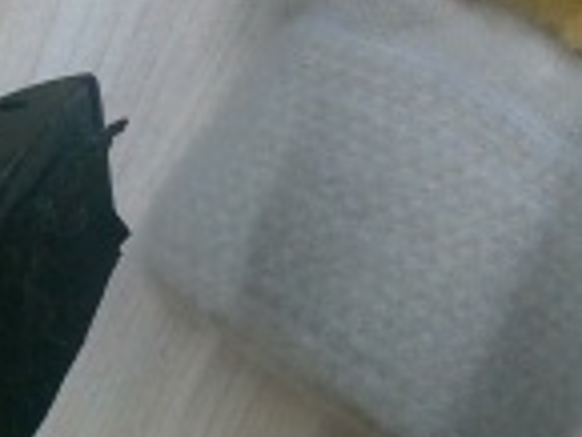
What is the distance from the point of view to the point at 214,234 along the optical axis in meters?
0.149

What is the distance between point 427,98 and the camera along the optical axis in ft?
0.446

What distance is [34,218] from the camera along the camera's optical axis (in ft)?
0.284

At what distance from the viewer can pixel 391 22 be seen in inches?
5.60

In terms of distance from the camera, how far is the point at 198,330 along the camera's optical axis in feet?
0.530

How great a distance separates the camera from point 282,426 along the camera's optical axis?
0.513 ft

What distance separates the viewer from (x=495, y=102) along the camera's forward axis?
131 mm

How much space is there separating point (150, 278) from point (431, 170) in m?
0.058

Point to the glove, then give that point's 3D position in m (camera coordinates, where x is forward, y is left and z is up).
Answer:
[507, 86], at (0.133, -0.034, 0.021)

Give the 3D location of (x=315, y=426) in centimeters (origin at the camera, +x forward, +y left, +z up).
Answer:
(15.6, -0.5, -3.6)

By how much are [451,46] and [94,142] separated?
6.3 centimetres

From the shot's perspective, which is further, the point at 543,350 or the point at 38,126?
the point at 543,350

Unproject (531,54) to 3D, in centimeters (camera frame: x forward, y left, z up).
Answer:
(13.2, -3.8, 2.6)

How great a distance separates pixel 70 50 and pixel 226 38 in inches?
1.25

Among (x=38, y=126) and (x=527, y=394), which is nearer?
(x=38, y=126)

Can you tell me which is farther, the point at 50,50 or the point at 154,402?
the point at 50,50

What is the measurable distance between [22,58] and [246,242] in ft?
0.220

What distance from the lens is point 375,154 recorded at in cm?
14.3
